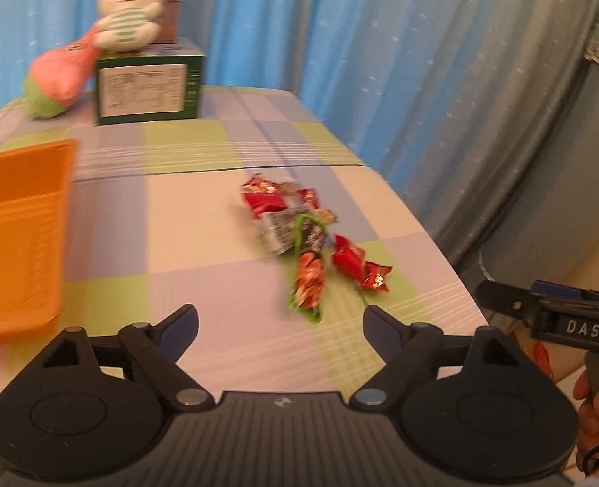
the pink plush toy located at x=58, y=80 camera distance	371 millimeters
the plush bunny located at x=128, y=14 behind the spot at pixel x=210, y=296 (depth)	67 millimeters
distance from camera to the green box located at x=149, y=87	440 millimeters
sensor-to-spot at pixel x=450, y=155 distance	1014 millimeters
